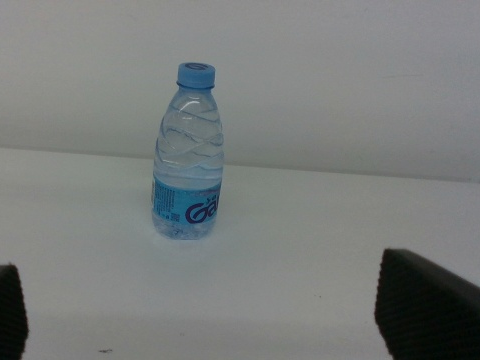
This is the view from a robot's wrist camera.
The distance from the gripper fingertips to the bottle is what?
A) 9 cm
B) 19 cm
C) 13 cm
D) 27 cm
D) 27 cm
